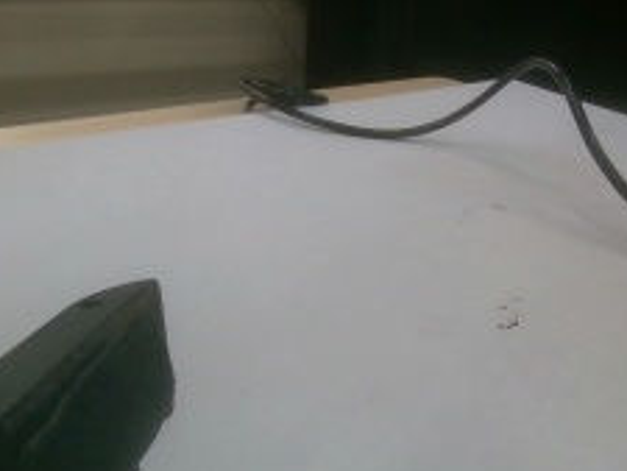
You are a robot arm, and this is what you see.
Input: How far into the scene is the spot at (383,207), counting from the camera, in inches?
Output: approximately 14.1 inches
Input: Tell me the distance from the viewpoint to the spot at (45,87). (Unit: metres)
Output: approximately 1.450 metres
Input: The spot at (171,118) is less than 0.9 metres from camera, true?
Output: yep
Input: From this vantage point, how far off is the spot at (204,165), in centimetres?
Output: approximately 39.3 centimetres
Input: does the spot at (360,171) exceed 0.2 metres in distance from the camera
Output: yep
